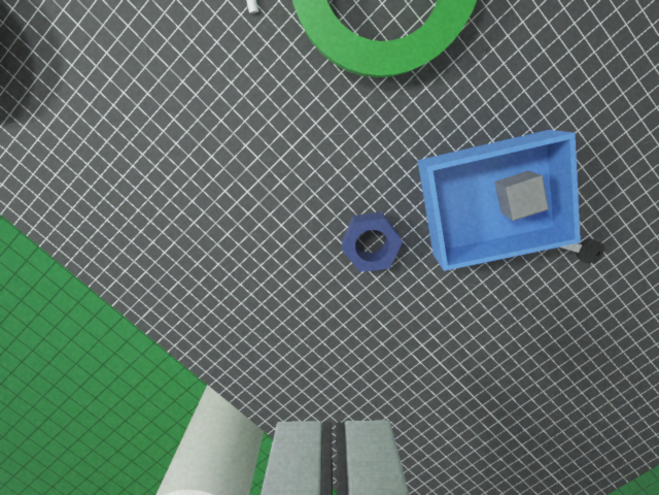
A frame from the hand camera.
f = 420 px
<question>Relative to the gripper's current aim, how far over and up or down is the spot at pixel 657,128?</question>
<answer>Right: 23.0 centimetres / up: 5.7 centimetres</answer>
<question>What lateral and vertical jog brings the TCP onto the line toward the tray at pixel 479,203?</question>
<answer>Right: 11.0 centimetres / up: 0.3 centimetres</answer>
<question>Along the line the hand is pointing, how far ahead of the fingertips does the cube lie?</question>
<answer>~20.8 centimetres</answer>
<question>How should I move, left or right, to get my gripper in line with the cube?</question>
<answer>Right</answer>
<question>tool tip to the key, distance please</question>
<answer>~30.6 centimetres</answer>
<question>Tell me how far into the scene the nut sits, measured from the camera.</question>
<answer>~31.7 centimetres</answer>
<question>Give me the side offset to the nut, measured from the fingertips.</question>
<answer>Right: 3.4 centimetres</answer>
